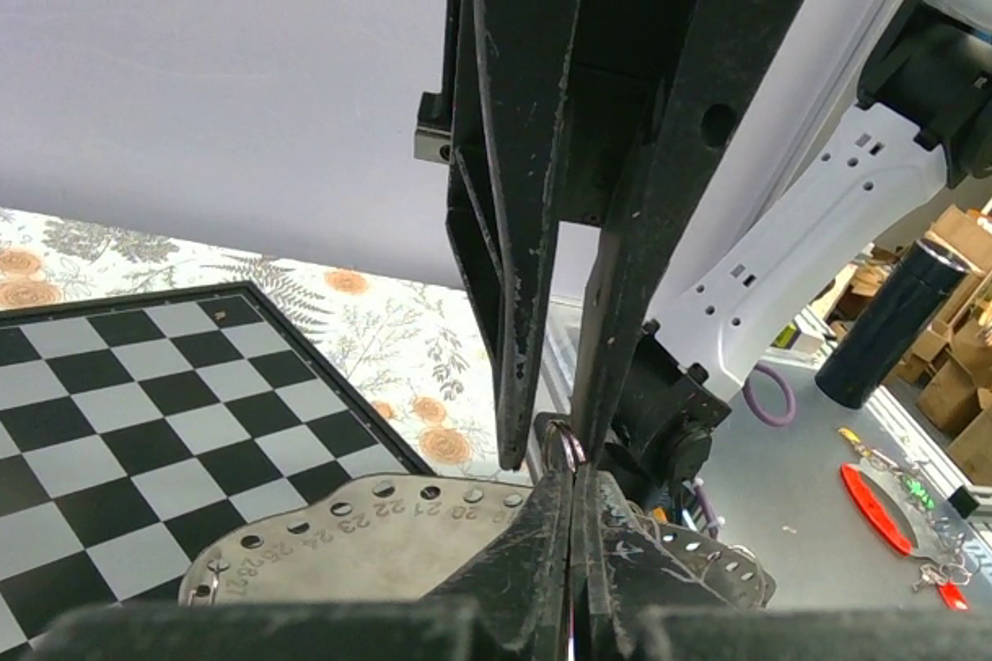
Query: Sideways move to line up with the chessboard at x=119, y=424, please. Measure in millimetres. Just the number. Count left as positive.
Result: 271
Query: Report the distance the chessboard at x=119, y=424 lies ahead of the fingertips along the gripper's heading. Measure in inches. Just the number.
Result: 6.5
